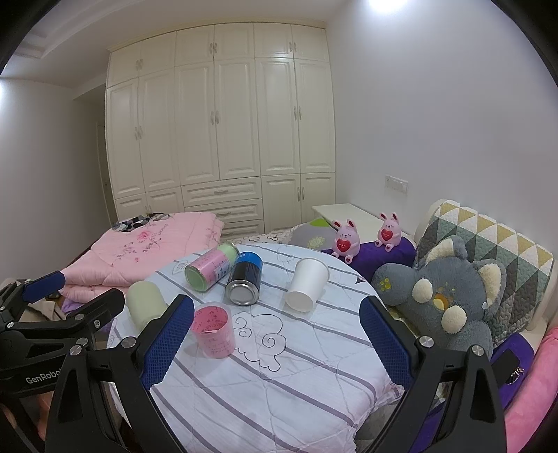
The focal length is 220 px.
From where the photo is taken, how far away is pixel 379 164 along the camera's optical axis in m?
1.40

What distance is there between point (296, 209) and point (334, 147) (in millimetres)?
786

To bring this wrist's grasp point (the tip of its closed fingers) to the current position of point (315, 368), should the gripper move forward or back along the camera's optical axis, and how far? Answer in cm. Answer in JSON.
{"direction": "forward", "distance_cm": 13.0}

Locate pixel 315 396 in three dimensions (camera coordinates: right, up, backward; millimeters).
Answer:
(51, -200, -217)

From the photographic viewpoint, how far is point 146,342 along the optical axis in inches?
2.71

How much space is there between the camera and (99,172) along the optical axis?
8.647 ft

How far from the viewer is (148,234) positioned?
1213 millimetres

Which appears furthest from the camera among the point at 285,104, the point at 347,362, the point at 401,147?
the point at 285,104

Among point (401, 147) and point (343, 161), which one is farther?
point (343, 161)

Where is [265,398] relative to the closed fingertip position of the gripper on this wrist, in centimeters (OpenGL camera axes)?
(-1.3, -16.6, -9.0)

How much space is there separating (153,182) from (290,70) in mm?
1777

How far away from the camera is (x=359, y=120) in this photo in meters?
1.53

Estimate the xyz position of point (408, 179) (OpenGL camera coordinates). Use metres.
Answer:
(0.845, 0.374, -1.134)

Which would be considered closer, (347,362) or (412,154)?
(347,362)

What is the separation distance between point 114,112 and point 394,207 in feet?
8.90

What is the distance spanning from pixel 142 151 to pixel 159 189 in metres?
0.45

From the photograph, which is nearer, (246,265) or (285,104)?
(246,265)

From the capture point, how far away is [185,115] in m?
1.66

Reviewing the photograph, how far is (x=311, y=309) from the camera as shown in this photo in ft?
1.24

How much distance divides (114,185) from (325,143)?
88.86 inches

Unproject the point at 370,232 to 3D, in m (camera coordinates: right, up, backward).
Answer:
(0.624, 0.043, -1.318)

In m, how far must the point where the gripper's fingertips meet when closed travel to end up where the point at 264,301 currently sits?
0.29

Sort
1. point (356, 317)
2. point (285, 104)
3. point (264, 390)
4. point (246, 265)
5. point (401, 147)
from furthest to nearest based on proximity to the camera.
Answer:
point (285, 104), point (401, 147), point (246, 265), point (356, 317), point (264, 390)

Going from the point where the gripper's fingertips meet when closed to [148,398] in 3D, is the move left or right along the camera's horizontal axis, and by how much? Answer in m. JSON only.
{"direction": "left", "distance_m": 0.040}

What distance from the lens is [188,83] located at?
5.050 feet

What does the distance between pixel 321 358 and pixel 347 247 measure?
0.58 meters

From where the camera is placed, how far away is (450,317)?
0.48 metres
